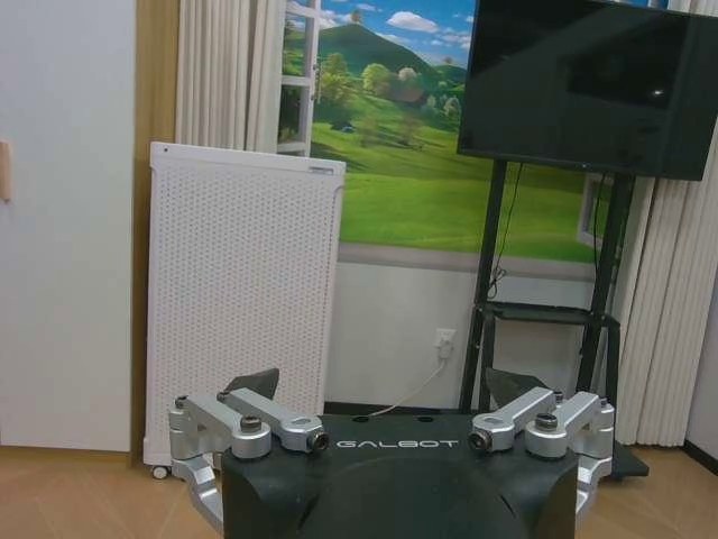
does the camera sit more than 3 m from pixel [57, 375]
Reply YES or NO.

NO

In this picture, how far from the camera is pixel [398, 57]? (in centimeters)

The camera is 175.0 cm from pixel [398, 57].

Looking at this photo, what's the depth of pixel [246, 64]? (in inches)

Roughly 62.3 in.

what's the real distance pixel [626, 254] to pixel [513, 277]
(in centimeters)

Around 47.5 cm.

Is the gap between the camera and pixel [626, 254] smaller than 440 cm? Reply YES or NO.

YES

